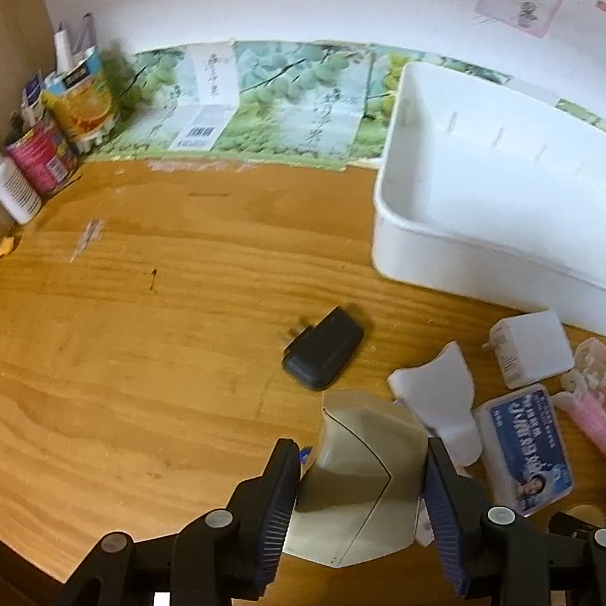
[request] Between the large white bin and the wooden table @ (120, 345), which is nearer the lens?
A. the large white bin
B. the wooden table
[reply] B
[request] Give me a length estimate for the black adapter.
A. 3 cm
B. 6 cm
[reply] B
[request] What's the grasp width for the black adapter?
A. 23 cm
B. 13 cm
C. 7 cm
D. 4 cm
[reply] D
[request] How far away does the white charger sit from the point where this was shot?
A. 39 cm
B. 26 cm
C. 59 cm
[reply] B
